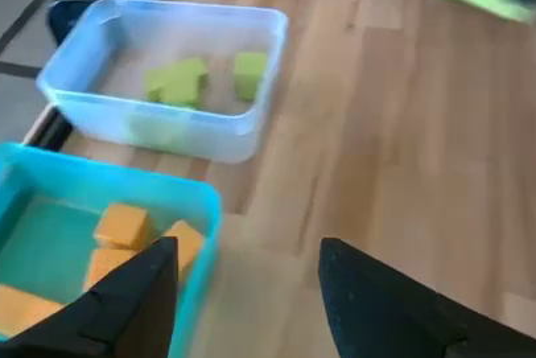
- For the orange block at (124, 227), what's the left/right correction for the gripper?
- Left 7.6 cm
- Which way is the teal bin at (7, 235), left or right of the gripper jaws?
- Left
- The orange block at (124, 227): still ahead of the fingertips after they advance 9.3 cm in the direction they face? True or false?
- True
- The gripper tips — how far from the light green block at (250, 61)?
- Approx. 31.1 cm
- Suppose you drive the end effector forward by 37 cm. Would you still come up short of the teal bin? True or false?
- False
